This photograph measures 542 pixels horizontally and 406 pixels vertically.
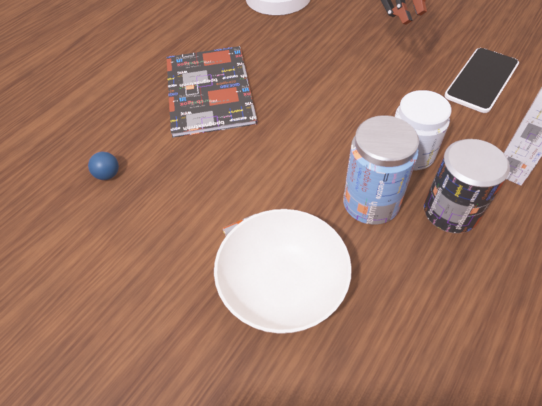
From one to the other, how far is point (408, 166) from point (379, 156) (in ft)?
0.138

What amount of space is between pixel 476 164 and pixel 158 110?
508 mm

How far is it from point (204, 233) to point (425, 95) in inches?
14.06

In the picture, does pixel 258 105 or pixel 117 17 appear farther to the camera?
pixel 117 17

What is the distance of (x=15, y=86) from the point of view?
805 mm

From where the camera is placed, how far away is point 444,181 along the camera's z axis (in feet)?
1.723

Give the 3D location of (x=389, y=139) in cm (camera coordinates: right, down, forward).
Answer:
(13.7, -7.4, 50.3)

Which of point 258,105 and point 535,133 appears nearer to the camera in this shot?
point 535,133

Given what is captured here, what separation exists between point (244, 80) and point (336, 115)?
178 mm

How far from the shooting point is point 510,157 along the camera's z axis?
600 mm

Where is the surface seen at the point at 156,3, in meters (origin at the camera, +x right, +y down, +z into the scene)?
(-0.249, -0.435, 0.948)

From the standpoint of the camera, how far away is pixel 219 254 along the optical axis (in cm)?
52.1

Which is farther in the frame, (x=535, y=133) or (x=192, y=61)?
(x=192, y=61)

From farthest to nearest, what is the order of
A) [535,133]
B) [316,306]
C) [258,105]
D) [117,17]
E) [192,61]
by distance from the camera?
1. [117,17]
2. [192,61]
3. [258,105]
4. [535,133]
5. [316,306]

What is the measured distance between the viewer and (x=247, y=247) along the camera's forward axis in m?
0.560

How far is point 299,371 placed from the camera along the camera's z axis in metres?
0.488

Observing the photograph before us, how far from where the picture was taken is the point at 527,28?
83.5cm

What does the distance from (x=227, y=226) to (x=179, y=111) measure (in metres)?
0.251

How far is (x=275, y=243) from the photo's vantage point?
571 mm

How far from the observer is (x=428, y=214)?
23.13 inches

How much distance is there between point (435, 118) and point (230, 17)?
524mm

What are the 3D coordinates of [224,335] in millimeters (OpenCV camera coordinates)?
(-55, 158, 516)

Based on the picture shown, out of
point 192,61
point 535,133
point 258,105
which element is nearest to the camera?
point 535,133
